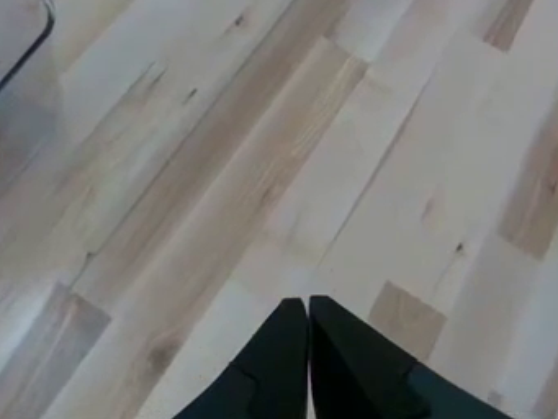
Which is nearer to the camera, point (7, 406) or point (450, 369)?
point (7, 406)

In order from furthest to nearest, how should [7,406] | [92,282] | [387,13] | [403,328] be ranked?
[387,13] > [403,328] > [92,282] > [7,406]

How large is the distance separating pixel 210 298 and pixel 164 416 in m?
0.074

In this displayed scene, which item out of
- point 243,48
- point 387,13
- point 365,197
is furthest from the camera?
point 387,13

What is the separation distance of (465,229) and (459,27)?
180mm

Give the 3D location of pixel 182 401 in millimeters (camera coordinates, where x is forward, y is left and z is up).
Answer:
(303, 56, -112)

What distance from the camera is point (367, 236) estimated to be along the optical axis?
0.363 meters

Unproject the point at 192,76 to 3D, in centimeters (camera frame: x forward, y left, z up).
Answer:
(38.6, 6.3, 9.7)

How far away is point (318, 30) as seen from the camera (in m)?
0.421

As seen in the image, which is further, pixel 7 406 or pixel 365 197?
pixel 365 197

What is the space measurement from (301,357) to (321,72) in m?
0.354

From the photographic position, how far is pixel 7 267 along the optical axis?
1.028ft

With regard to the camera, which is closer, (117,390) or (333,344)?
(333,344)

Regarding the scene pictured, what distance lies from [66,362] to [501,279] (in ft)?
0.945

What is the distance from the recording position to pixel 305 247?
0.352 m

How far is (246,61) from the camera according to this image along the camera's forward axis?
399 mm

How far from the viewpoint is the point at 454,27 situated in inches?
17.59

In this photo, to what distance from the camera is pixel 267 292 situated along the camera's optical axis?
33.6 cm

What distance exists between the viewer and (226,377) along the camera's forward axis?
0.069m

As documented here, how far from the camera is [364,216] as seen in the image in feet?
1.206

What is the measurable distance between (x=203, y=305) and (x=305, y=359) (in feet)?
0.844

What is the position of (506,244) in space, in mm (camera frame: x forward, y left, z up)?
(379, -160, -25)

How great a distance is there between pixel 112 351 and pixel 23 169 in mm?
133
